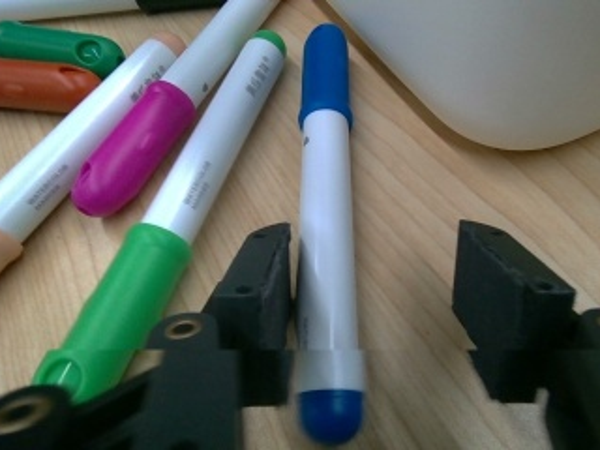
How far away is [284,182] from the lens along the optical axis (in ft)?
0.43

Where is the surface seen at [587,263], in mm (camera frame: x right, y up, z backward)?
(80, -11, -106)

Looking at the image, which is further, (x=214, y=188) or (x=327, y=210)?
(x=214, y=188)

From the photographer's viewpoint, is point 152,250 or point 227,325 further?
point 152,250

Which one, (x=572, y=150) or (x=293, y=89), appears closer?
(x=572, y=150)

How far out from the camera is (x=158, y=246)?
10.6 centimetres

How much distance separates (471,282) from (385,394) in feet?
0.12

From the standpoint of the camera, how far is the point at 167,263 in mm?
107

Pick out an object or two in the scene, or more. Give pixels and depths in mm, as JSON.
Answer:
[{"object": "blue marker", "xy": [327, 216], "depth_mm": 93}, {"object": "green marker", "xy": [186, 216], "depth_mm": 113}]

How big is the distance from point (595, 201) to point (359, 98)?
0.09 meters

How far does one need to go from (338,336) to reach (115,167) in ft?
0.27

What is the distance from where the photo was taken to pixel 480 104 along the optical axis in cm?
10.9

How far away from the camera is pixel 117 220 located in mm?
129

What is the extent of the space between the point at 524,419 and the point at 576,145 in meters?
0.09

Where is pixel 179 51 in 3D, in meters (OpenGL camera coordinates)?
(-0.044, 0.063, -0.152)

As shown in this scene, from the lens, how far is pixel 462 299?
87 mm

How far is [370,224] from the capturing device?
12.0 cm

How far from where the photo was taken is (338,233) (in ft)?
0.30
